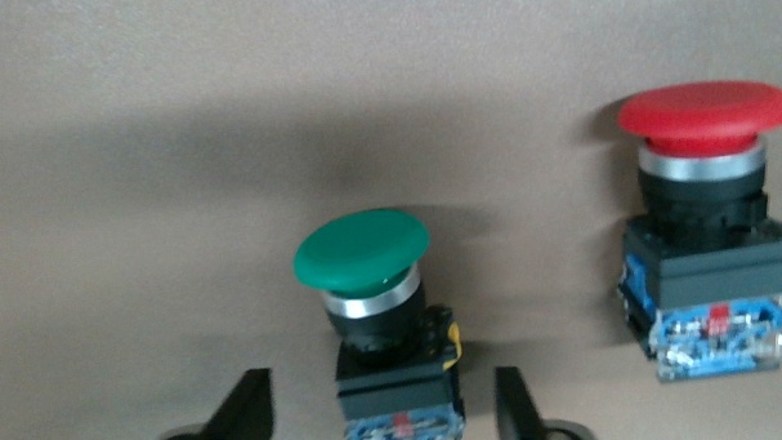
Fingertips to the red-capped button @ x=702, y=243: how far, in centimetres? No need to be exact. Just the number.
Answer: 10
